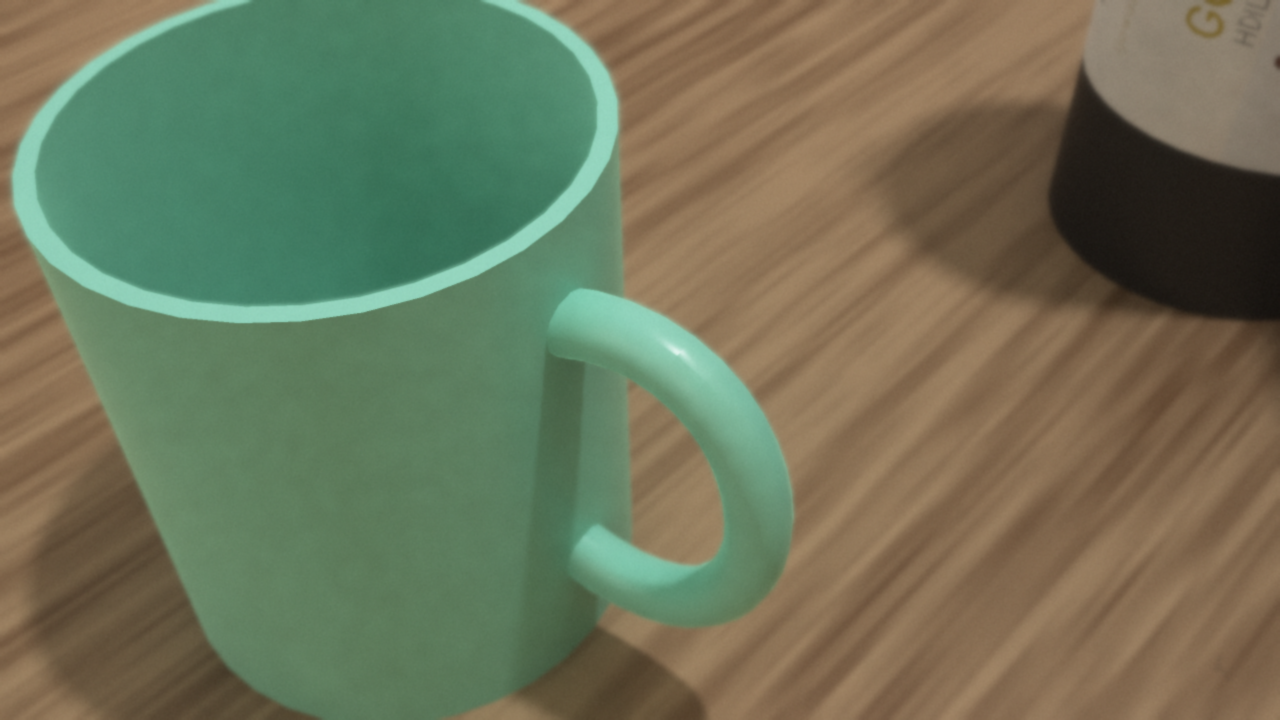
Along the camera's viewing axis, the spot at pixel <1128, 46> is 269 mm out.
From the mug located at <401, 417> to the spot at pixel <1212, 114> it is 181 mm.
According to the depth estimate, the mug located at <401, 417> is 170 mm from the camera.
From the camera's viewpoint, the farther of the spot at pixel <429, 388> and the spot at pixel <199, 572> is the spot at pixel <199, 572>.
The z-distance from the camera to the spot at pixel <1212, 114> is 259 mm.
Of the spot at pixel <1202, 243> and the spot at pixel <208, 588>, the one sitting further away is the spot at pixel <1202, 243>.
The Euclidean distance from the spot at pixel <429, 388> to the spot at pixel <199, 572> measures 63 mm.
